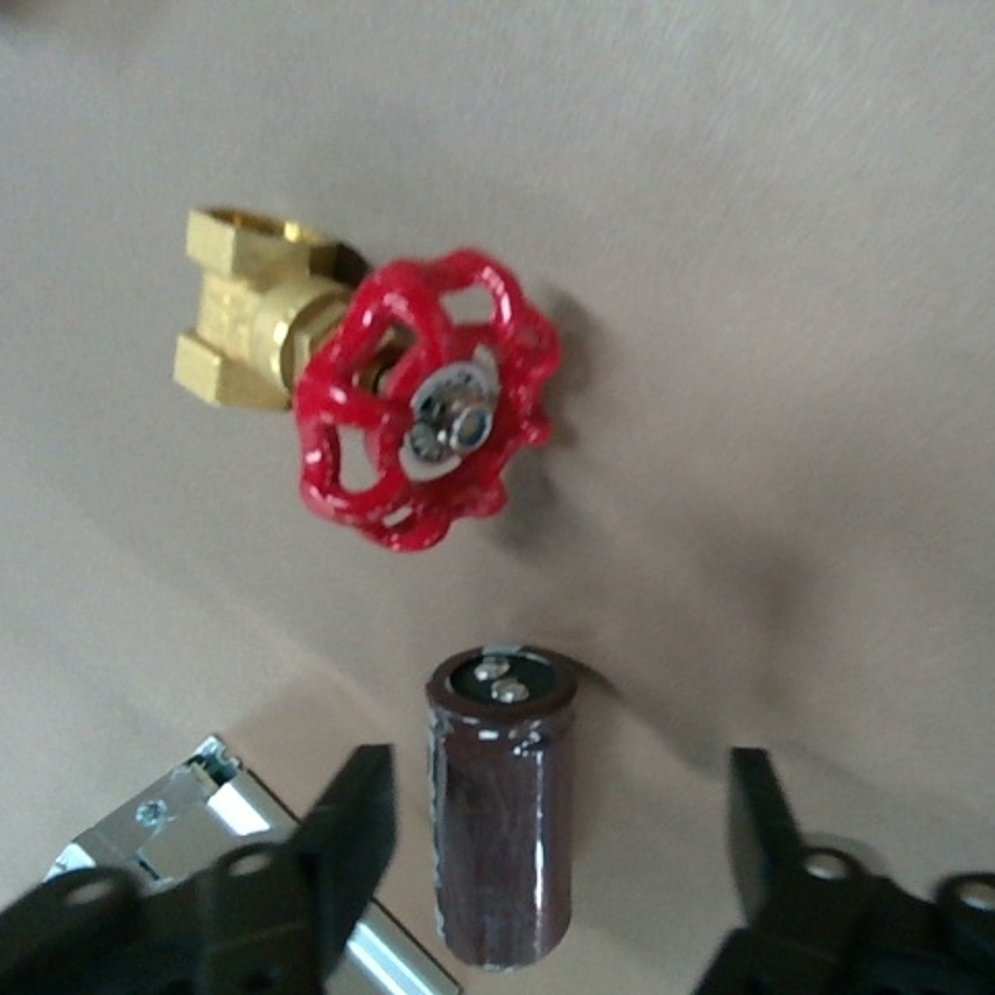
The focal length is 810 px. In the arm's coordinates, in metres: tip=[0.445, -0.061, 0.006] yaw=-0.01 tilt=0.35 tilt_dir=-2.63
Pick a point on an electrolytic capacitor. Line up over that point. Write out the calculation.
Electrolytic capacitor: pixel (500, 809)
Where the gripper would land: (559, 810)
Offset right in the image ≈ -0.006 m
Offset up in the image ≈ 0.010 m
Image right, in the arm's axes = (cos(yaw), sin(yaw)) = (cos(-0.01), sin(-0.01)) = (1.000, -0.010)
Image up, in the arm's axes = (-sin(yaw), cos(yaw)) = (0.010, 1.000)
Move = offset right × image right + offset up × image up = -0.006 × (1.000, -0.010) + 0.010 × (0.010, 1.000) = (-0.006, 0.010) m
Target = tip + move = (0.445, -0.061) + (-0.006, 0.010) = (0.439, -0.051) m
Distance to move = √((-0.006)² + 0.010²) = 0.012 m
Already lined up (within 0.02 m)? 0.012 < 0.02, so yes
